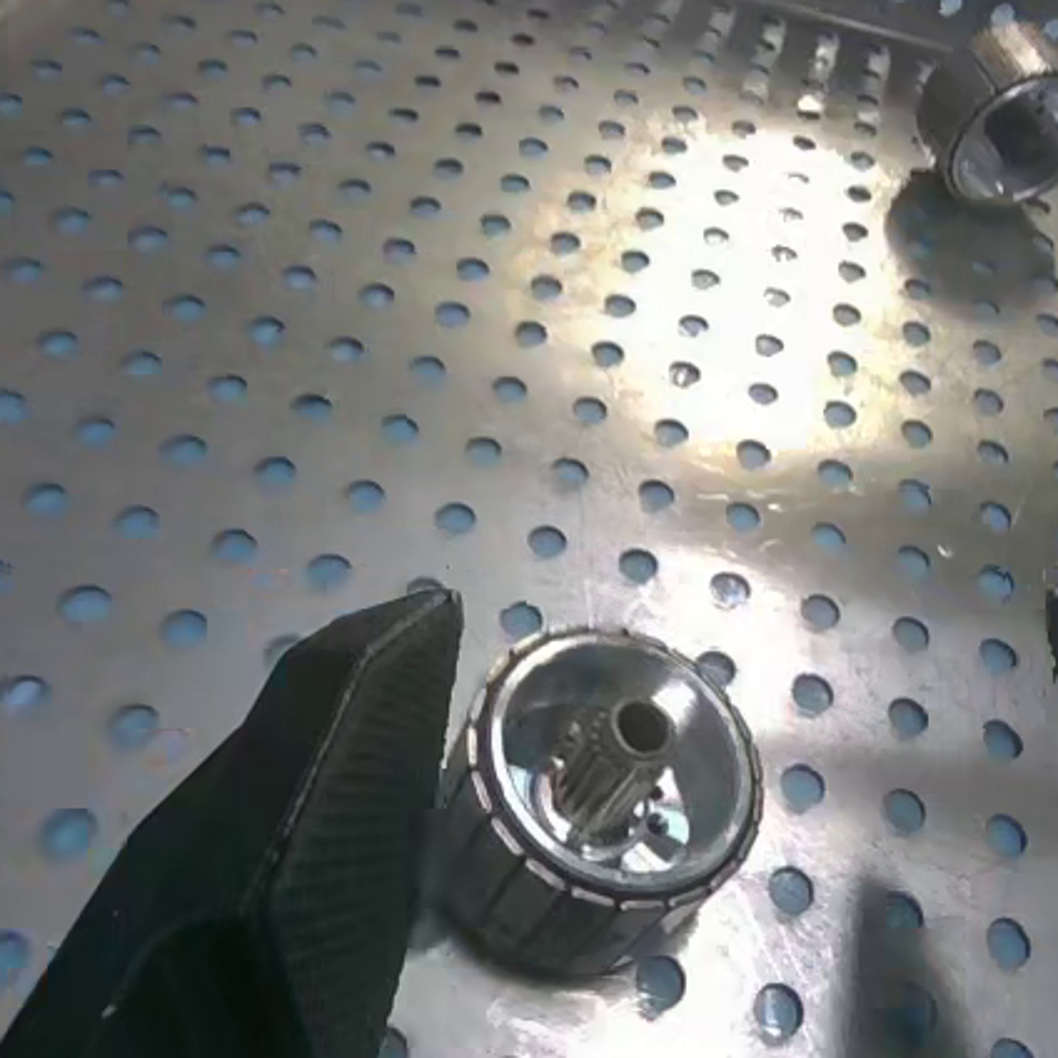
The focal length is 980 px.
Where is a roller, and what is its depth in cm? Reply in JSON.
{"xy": [595, 799], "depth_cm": 10.5}
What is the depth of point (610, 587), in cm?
15.1
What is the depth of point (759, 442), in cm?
17.4
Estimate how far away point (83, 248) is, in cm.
17.5
